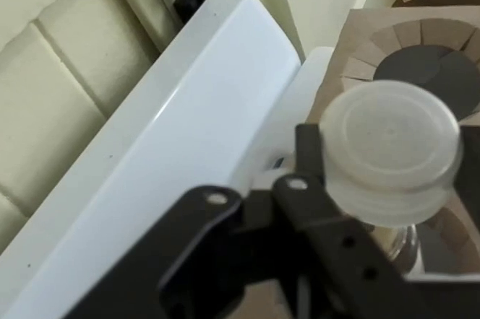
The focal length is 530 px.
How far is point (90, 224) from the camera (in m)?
0.298
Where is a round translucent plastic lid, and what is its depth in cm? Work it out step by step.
Location: (391, 136)
Opposite edges: (383, 80), (401, 228)
Apparent span = √((401 - 383)² + (228 - 80)²) = 149 px
Physical span ≈ 4.7 cm
Distance from the camera = focal length × physical span / apparent span = 530 × 4.7 / 149 = 16.7 cm
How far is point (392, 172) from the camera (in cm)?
15.6
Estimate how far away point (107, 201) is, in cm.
30.7
